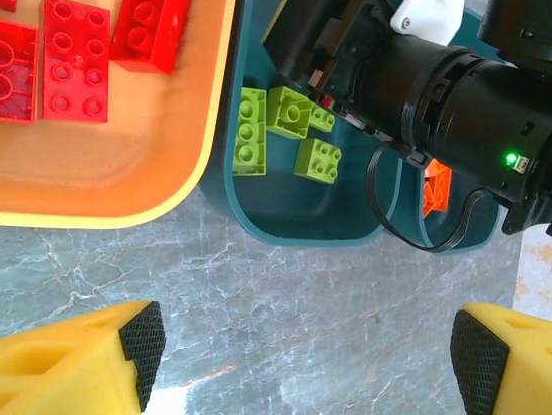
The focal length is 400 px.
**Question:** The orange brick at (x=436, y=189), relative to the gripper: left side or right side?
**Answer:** Should be right.

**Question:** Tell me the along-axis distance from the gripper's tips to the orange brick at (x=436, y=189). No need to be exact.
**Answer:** About 0.33 m along the axis.

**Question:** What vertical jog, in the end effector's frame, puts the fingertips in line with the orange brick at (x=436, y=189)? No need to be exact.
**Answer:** Go 0.14 m down.

